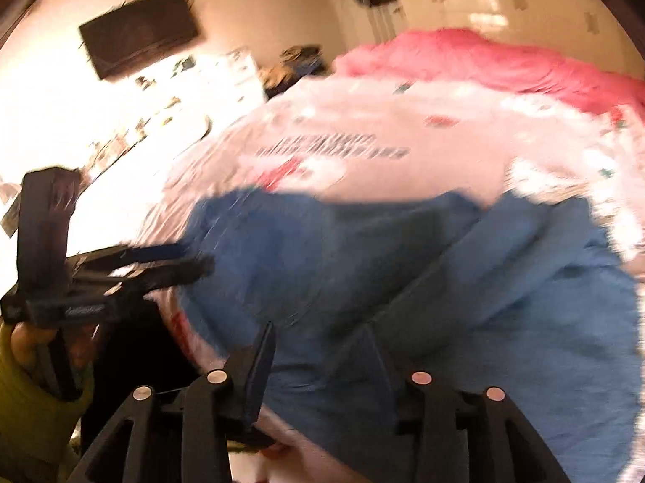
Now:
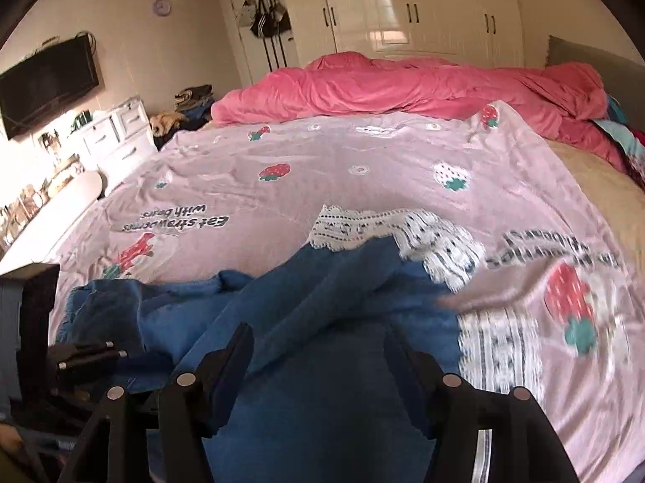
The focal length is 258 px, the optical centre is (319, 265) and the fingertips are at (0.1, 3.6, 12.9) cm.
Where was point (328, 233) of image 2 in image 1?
[526, 186]
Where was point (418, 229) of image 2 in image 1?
[602, 200]
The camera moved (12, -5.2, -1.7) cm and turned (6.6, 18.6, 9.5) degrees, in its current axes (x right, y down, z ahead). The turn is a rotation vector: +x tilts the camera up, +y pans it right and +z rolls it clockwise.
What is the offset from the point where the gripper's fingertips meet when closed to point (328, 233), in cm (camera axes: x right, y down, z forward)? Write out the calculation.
Same point in image 1: (526, 186)
Lens distortion: too large to triangulate
Depth ≈ 29.7 cm
Right of the camera = (x - centre x) * depth / focal length = (328 - 319) * 29.7 / 258 = 1.0 cm
Down from the camera = (y - centre y) * depth / focal length = (233 - 265) * 29.7 / 258 = -3.7 cm
From the fingertips = (right, down, depth) - fingertips = (1.0, -3.7, 29.7) - (0.1, 3.6, 12.9) = (0.9, -7.3, 16.8) cm
Between the fingers? no
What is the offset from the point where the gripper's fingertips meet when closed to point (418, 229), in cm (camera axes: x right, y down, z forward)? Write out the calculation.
Same point in image 1: (602, 200)
Lens distortion: too large to triangulate
Depth ≈ 24.2 cm
Right of the camera ≈ 9.9 cm
Down from the camera ≈ -3.5 cm
From the fingertips = (right, down, depth) - fingertips = (9.9, -3.5, 24.2) - (0.1, 3.6, 12.9) = (9.8, -7.1, 11.3) cm
Between the fingers? no
